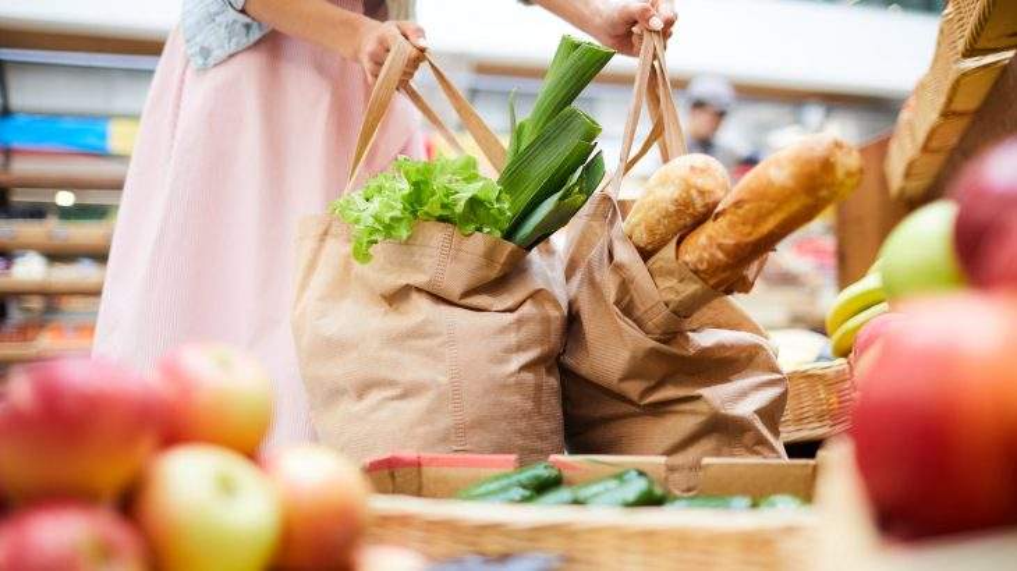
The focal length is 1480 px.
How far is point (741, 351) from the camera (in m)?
1.692
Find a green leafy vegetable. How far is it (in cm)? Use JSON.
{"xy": [555, 148], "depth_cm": 167.8}
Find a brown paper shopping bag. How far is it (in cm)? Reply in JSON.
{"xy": [658, 334], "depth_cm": 162.9}
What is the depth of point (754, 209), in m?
1.464
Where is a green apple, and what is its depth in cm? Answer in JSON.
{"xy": [921, 254], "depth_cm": 112.7}
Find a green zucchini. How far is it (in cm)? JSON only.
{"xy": [516, 479], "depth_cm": 138.7}
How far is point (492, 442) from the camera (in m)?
1.589
